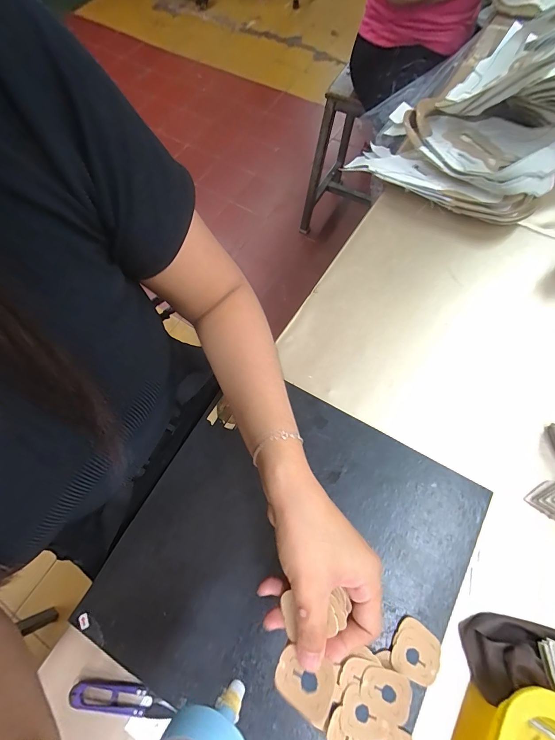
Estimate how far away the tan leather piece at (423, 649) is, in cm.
29.5
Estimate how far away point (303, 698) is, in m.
0.219
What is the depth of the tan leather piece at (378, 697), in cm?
27.8
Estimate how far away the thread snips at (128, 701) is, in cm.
30.7
